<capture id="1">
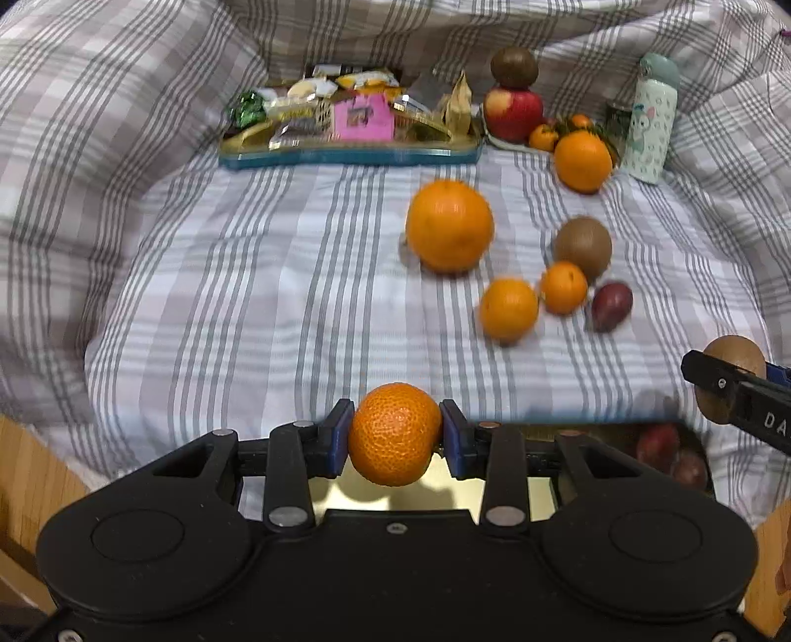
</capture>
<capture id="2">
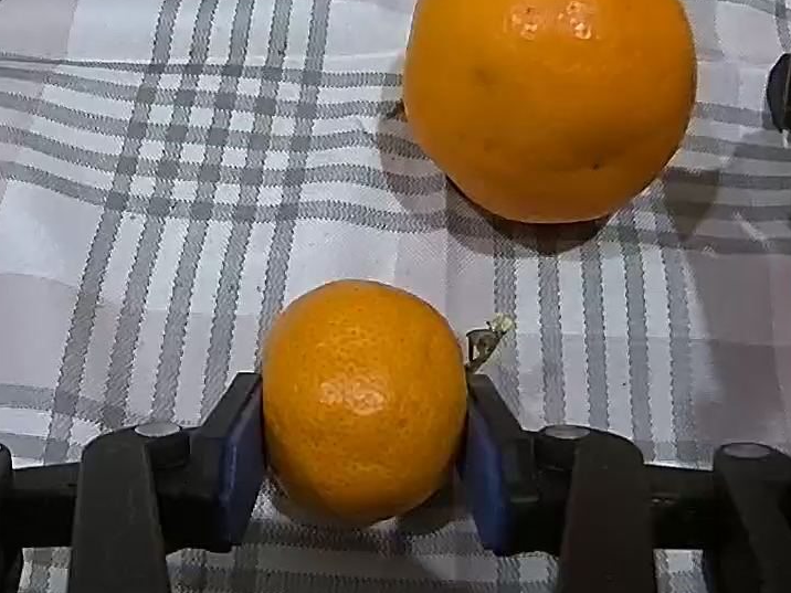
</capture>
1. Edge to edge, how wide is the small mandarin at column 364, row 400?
0.033 m
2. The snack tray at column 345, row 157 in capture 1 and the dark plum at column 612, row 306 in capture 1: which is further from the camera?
the snack tray
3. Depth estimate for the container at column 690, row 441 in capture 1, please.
0.213 m
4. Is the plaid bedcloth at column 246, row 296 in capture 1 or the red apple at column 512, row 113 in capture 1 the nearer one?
the plaid bedcloth
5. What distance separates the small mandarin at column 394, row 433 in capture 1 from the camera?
0.120 m
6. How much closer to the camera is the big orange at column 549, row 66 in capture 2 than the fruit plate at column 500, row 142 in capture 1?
0.246 m
